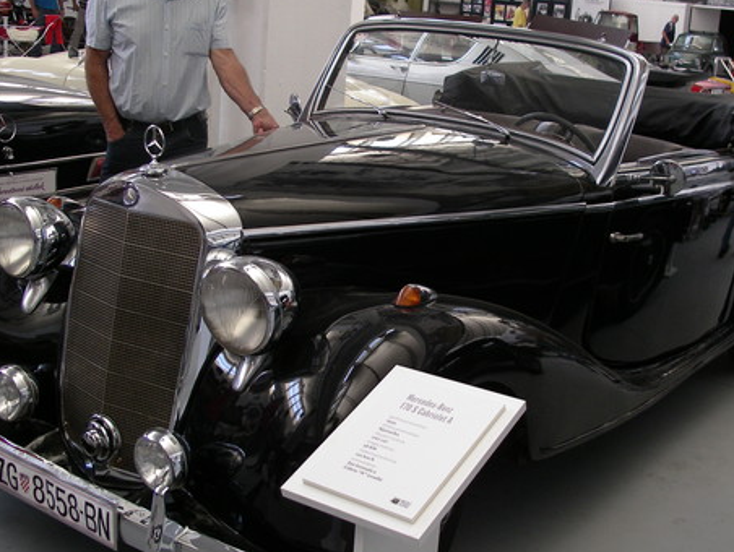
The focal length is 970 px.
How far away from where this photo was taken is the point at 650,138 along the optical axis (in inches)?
173

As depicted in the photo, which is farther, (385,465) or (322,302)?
(322,302)

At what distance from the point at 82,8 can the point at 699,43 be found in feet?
47.5

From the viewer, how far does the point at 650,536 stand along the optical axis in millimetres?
3105

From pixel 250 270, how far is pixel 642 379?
1815mm

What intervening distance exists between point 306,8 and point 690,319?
151 inches

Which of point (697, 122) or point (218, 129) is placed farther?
point (218, 129)

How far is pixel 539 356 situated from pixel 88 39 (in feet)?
8.04

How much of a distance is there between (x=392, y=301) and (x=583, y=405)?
2.46ft

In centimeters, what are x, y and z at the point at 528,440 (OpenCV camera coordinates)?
(45, 46, 269)

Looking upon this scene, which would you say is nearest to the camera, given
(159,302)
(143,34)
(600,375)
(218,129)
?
(159,302)

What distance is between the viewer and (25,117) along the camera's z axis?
4.84 meters

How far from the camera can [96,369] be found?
260cm

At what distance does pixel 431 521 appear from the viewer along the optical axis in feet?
5.15

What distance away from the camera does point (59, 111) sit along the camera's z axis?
503 centimetres

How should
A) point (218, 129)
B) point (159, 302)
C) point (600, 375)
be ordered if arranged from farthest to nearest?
point (218, 129) → point (600, 375) → point (159, 302)

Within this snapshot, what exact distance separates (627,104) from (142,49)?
6.52ft

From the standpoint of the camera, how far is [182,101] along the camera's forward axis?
13.7ft

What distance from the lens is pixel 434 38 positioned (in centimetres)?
371

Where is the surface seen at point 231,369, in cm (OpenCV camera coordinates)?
(-33, 23, 238)

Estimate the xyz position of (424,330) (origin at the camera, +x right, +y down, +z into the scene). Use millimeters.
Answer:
(143, 135, 2390)

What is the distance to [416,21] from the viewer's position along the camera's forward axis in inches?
147
